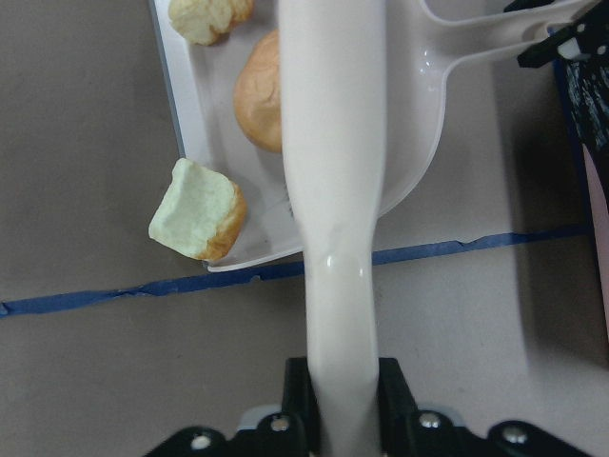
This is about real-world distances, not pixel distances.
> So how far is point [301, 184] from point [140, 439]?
About 21.3 centimeters
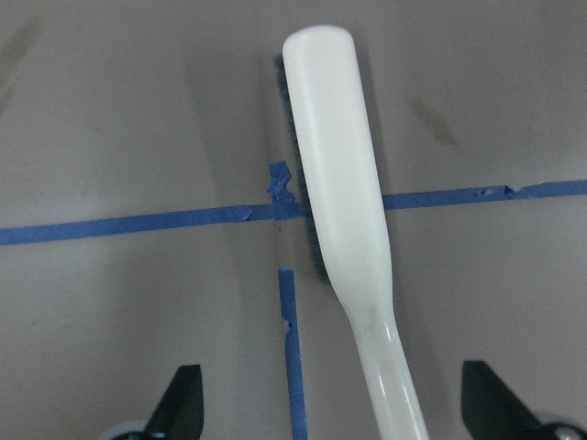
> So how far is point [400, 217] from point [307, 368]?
About 11.6 centimeters
